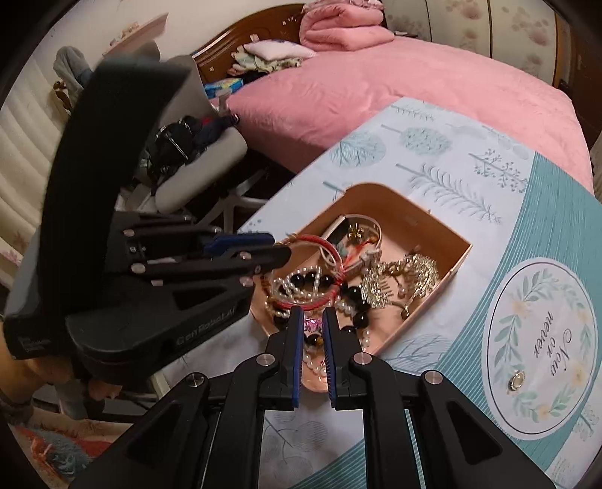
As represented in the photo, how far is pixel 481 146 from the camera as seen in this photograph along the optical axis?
26.8 cm

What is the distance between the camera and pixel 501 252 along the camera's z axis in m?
0.193

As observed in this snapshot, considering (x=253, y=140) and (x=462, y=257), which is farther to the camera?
(x=253, y=140)

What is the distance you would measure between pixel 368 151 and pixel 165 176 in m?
0.993

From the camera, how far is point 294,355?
0.084m

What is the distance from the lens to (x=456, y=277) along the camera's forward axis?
200 millimetres

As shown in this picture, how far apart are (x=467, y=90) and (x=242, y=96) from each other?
1.105 metres

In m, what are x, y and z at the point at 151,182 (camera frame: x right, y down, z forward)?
(-0.851, -0.407, 0.967)

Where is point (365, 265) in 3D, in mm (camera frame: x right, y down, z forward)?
(53, 6, 220)

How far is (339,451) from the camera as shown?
0.506ft

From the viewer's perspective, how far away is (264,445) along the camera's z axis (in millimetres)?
171

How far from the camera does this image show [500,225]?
8.12 inches

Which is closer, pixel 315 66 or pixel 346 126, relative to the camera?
pixel 346 126

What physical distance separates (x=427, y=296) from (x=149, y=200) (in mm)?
1333

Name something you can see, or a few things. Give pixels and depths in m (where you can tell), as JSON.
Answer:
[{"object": "red cord bracelet", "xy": [324, 245]}, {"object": "small gold ring", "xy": [516, 383]}, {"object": "tan jewelry box", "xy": [444, 233], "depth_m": 0.183}]

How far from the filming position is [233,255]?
128 millimetres

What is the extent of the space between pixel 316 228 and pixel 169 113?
1.095m

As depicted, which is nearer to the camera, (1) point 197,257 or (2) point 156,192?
(1) point 197,257
